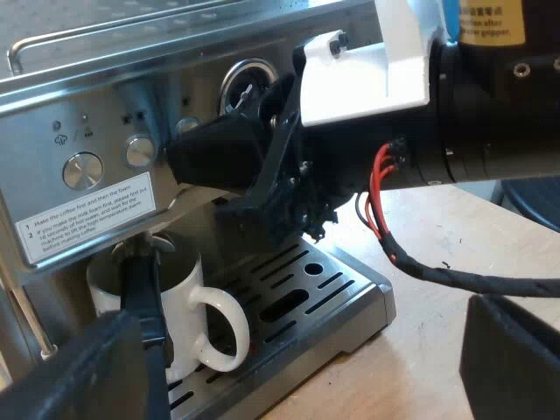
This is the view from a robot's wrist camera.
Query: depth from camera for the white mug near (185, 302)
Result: ~0.380 m.
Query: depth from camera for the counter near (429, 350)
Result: ~0.522 m.
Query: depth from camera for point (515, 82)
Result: ~0.172 m.
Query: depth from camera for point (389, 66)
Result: ~0.194 m.
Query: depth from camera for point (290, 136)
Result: ~0.199 m.
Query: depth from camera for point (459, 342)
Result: ~0.531 m.
